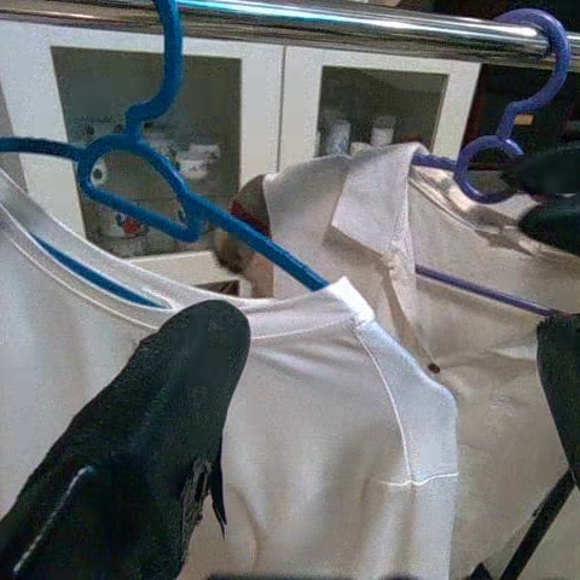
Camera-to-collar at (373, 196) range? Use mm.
From the lens, the collar at (373, 196) is about 344 mm away.
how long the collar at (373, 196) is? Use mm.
Lengthwise, the collar at (373, 196) comes in at around 73 mm.
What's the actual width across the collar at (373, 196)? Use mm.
The estimated width of the collar at (373, 196) is 45 mm.
